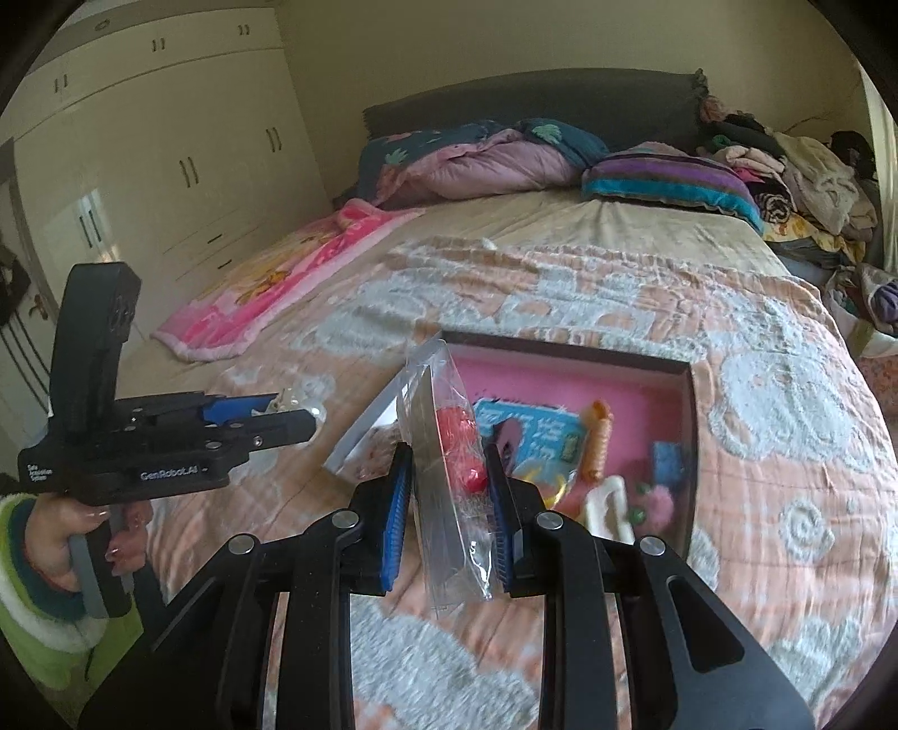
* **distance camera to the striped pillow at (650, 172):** 803 millimeters.
